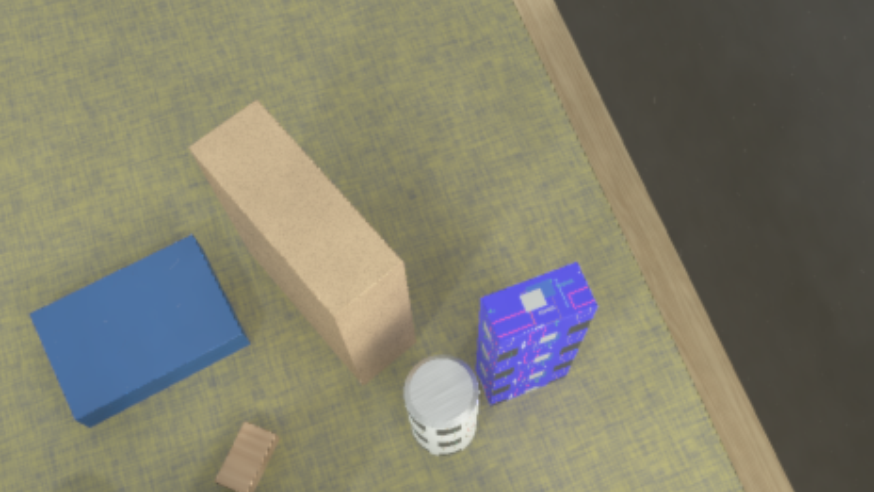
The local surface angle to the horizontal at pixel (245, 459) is 0°.
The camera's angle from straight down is 21°.
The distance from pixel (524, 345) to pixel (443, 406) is 7.5 centimeters.
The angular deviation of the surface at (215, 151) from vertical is 90°.
